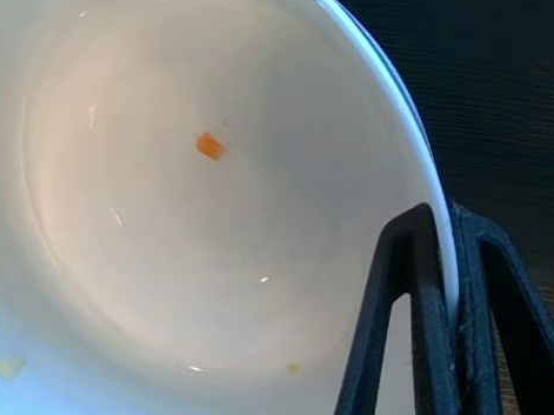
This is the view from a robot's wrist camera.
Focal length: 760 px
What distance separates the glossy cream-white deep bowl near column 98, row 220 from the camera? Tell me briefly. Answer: 17.9 centimetres from the camera.
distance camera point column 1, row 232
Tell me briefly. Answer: Around 17.6 centimetres.
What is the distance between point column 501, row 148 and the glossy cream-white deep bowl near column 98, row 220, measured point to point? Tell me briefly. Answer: Just about 9.3 centimetres.
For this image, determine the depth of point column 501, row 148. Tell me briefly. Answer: Approximately 16.6 centimetres.
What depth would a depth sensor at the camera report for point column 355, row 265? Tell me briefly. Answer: 16.2 centimetres from the camera.
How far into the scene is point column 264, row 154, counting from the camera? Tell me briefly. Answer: About 16.5 centimetres from the camera.
